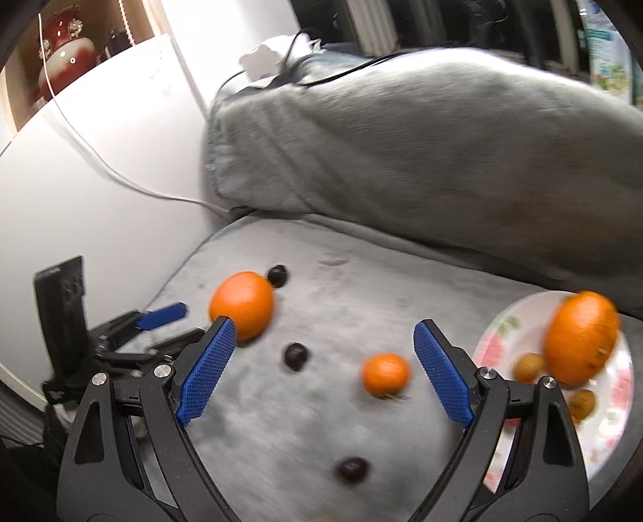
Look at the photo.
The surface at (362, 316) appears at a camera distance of 0.230 meters.
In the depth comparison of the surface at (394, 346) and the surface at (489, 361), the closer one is the surface at (489, 361).
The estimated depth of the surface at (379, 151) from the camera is 0.200 meters.
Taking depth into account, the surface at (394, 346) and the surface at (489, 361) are 0.085 meters apart.
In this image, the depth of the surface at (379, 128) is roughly 0.182 meters.
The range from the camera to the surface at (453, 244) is 0.229 meters.
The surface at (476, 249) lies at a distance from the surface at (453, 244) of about 0.027 meters.
